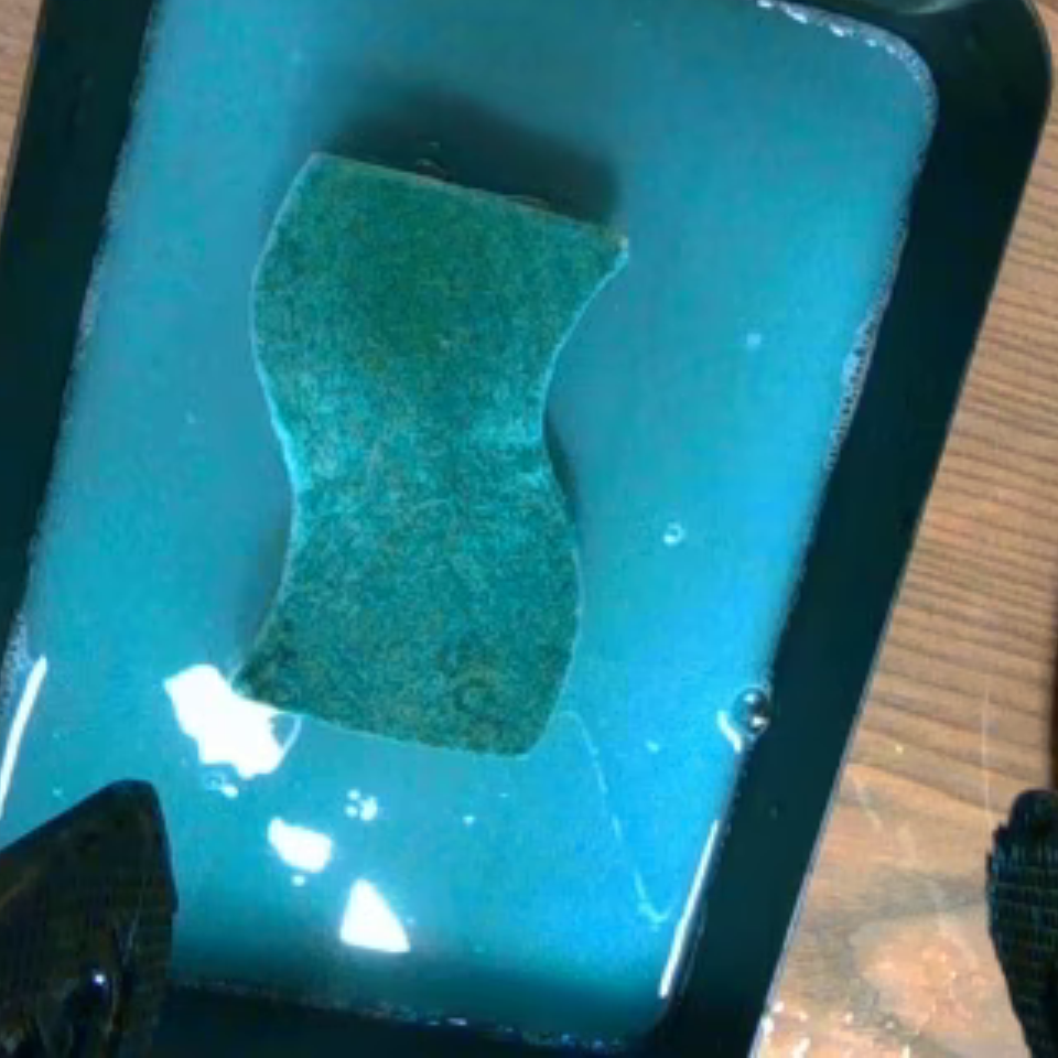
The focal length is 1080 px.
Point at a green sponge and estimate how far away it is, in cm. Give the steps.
Pixel: (428, 447)
Edge pixels: (380, 737), (451, 182)
Size in pixels = √((451 - 380)² + (737 - 182)²) = 560 px
Actual size ≈ 11.5 cm
Depth = focal length · actual size / size in pixels = 1080 · 11.5 / 560 = 22.2 cm
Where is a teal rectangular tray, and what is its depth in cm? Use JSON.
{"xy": [907, 262], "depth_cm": 24.8}
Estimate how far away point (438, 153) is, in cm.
23.5
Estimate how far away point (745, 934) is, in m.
0.26
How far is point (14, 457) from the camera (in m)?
0.22
